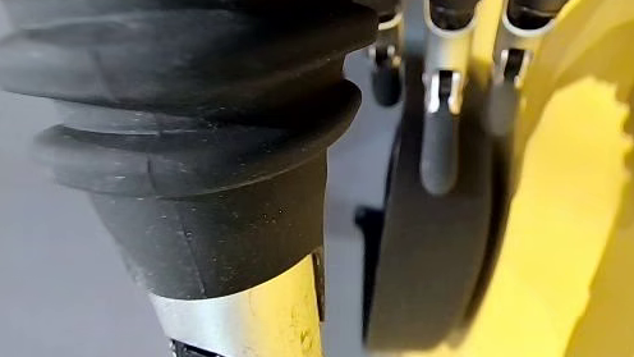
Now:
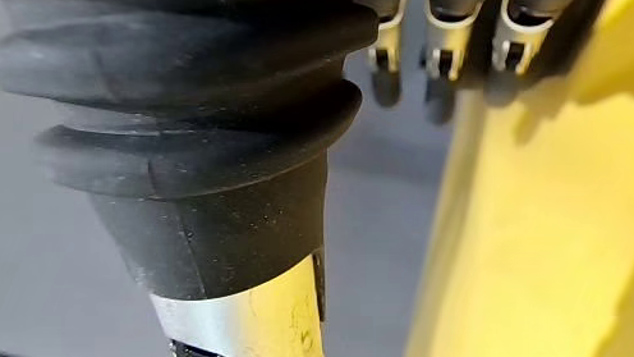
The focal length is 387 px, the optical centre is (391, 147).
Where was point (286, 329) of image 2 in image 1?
on the gripper
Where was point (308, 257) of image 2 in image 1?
on the gripper
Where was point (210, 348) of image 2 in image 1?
on the gripper
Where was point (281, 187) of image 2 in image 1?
on the gripper
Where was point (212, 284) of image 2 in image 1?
on the gripper
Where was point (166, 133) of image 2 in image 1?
on the gripper
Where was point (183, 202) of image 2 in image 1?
on the gripper
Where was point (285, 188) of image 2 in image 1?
on the gripper
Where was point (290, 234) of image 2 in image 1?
on the gripper
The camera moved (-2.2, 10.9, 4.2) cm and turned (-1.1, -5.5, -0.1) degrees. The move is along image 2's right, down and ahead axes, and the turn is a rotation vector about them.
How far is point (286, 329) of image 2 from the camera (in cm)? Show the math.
Match in image 1: it moves with the camera, so can't triangulate
Estimated depth ≈ 9.3 cm
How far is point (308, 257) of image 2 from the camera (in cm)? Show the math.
Match in image 1: it moves with the camera, so can't triangulate
Estimated depth ≈ 9.1 cm
